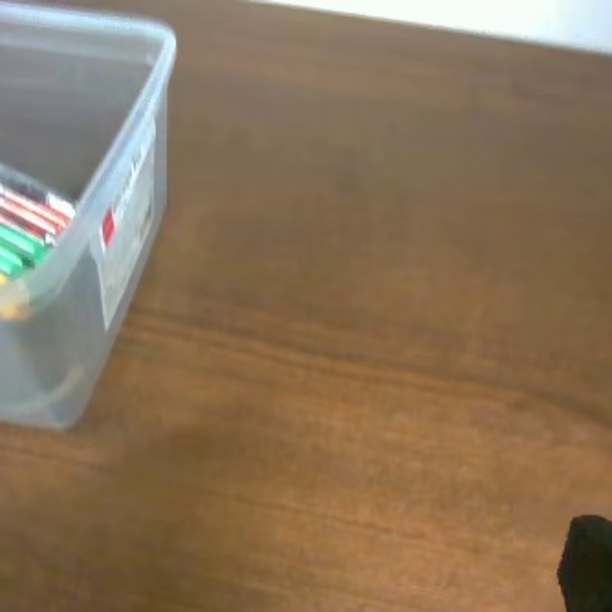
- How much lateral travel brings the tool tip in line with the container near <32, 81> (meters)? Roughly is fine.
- Left by 0.13 m
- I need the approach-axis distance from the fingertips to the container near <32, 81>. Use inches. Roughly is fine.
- About 11 in
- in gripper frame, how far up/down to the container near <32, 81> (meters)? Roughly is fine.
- Up by 0.06 m
